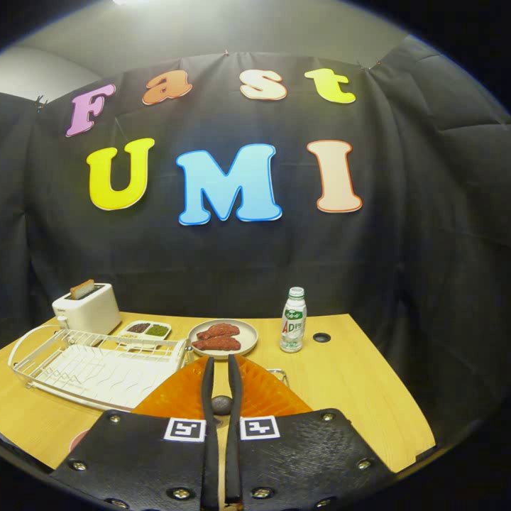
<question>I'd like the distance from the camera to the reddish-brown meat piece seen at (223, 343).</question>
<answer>Roughly 60.7 cm.</answer>
